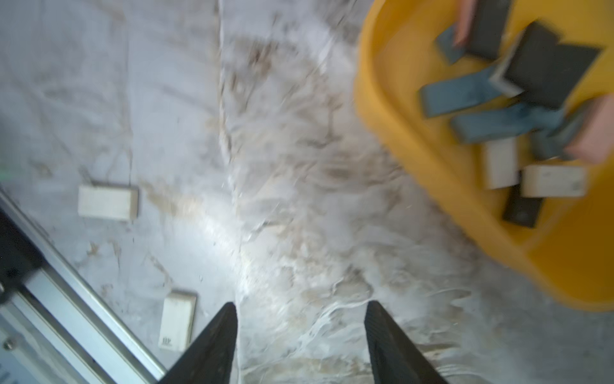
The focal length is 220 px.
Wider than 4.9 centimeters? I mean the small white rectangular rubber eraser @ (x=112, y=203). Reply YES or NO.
NO
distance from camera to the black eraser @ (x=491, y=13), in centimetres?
16.0 centimeters
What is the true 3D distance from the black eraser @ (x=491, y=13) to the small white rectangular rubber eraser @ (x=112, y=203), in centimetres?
33.2 centimeters
